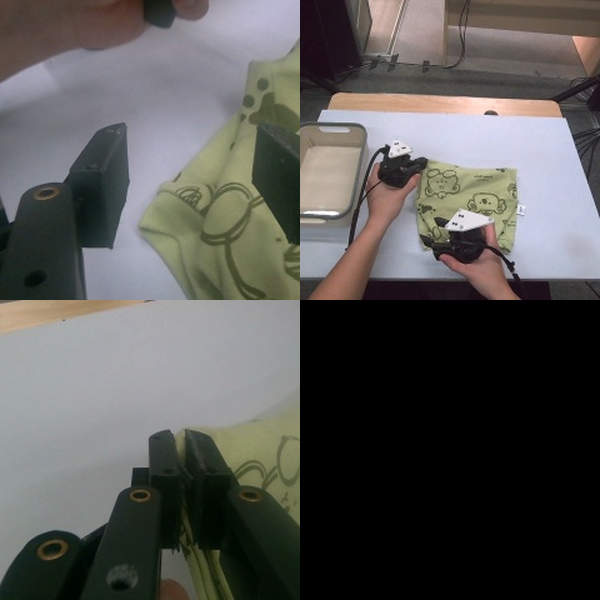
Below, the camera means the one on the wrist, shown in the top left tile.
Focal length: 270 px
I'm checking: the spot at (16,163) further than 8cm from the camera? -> yes
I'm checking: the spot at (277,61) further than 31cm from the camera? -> no
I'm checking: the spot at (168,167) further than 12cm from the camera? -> yes
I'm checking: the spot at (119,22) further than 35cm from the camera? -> no
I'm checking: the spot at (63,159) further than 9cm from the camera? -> yes
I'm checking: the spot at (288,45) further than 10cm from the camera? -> yes
